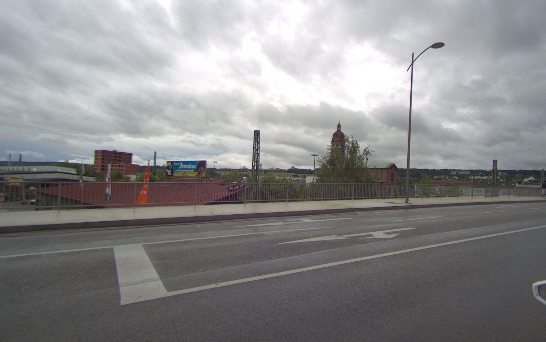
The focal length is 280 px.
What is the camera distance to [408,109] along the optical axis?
16.7 m

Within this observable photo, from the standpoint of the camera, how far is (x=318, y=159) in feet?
104

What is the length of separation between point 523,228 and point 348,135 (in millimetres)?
21310

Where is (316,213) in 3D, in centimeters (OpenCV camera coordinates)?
(127, 117, 850)

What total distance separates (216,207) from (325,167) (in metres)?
20.8

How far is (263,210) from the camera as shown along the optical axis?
29.3 feet

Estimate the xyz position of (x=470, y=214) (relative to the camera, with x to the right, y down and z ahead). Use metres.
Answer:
(6.86, 1.40, 9.82)

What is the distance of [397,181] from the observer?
1989 centimetres

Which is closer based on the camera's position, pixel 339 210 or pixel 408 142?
pixel 339 210

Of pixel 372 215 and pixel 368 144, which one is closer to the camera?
pixel 372 215

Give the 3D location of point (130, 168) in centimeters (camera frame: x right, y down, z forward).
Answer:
(-583, -20, 1133)

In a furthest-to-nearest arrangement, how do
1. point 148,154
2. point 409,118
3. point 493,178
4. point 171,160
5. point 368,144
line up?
point 493,178 → point 171,160 → point 368,144 → point 148,154 → point 409,118

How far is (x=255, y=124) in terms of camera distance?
2181 centimetres

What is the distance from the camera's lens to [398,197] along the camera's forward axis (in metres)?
17.6

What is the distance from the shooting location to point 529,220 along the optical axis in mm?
8775

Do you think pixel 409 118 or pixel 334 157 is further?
pixel 334 157

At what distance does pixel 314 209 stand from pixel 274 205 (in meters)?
1.66

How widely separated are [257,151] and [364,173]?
38.6ft

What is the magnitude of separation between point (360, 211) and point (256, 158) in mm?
13642

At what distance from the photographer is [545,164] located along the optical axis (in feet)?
92.0

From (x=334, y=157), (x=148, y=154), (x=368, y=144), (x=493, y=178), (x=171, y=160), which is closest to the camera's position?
(x=148, y=154)

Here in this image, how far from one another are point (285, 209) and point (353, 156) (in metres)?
20.7

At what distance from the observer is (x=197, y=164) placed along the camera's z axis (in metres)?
35.5
